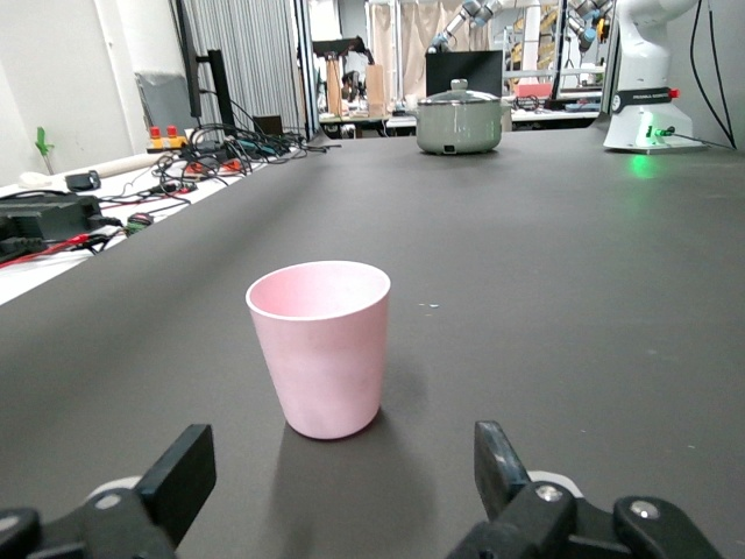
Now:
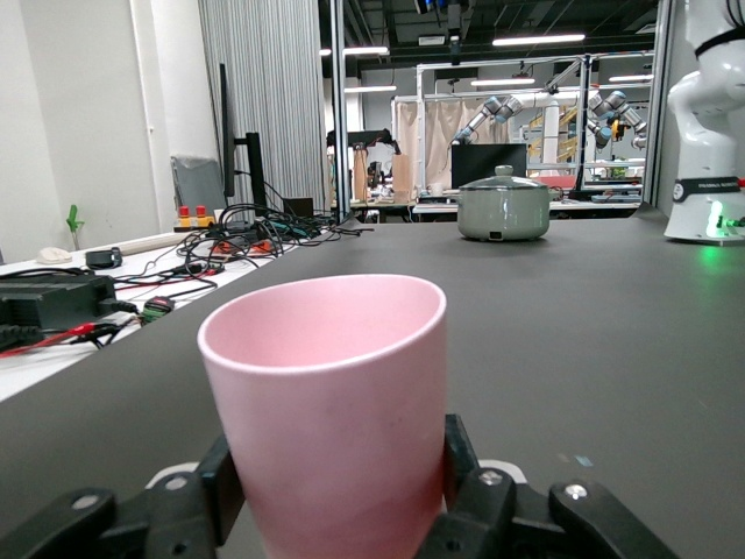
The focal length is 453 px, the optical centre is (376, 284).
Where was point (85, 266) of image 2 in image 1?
[66, 189]
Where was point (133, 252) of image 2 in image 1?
[110, 174]
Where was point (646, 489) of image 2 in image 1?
[466, 318]
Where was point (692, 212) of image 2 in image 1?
[626, 123]
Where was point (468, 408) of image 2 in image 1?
hidden
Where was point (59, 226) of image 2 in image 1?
[29, 150]
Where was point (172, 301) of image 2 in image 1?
[151, 216]
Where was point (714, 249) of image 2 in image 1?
[641, 158]
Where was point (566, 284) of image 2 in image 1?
[491, 192]
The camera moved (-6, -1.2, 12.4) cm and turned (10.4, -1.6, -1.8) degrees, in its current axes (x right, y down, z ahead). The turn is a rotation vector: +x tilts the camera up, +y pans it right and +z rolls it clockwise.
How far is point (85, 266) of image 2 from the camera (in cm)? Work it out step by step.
In image 1: (66, 189)
Lens distortion: small
With the camera's turn undone = (66, 189) rotated by (-10.4, 1.6, 1.8) degrees = (93, 264)
Parallax in x = 93 − 85 = 8 px, too small to triangulate
Estimated depth ≈ 104.8 cm
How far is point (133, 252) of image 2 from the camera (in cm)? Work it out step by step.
In image 1: (110, 174)
Lens distortion: small
With the camera's turn undone = (110, 174) rotated by (-10.4, 1.6, 1.8) degrees = (136, 252)
Parallax in x = 136 − 133 = 3 px, too small to triangulate
Estimated depth ≈ 125.3 cm
